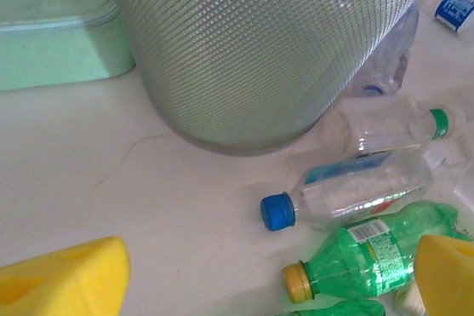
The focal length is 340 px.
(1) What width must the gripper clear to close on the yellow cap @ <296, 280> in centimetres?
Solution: 1.9
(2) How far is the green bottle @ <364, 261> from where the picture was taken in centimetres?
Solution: 26.5
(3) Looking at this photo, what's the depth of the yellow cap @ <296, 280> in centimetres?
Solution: 26.8
